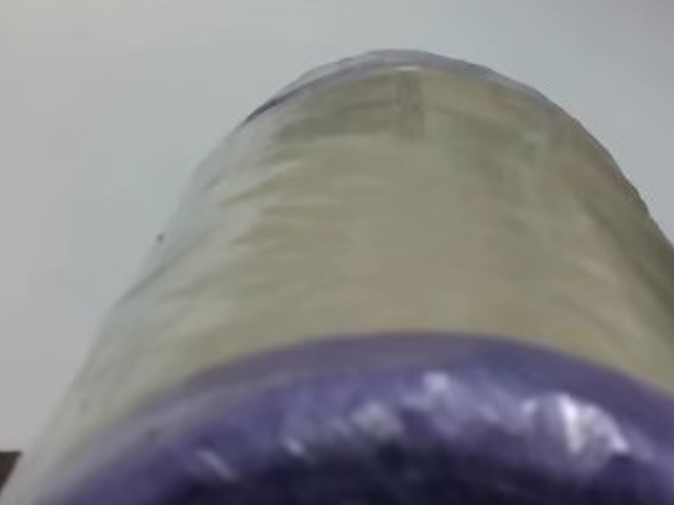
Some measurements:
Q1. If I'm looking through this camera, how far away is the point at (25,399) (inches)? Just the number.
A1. 17.1

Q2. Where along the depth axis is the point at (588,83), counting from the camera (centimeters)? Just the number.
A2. 56.1

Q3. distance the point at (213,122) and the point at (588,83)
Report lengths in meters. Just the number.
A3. 0.160

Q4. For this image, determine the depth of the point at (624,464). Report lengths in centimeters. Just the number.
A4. 7.3

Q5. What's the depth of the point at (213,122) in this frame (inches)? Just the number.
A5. 20.3

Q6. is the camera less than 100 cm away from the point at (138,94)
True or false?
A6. True

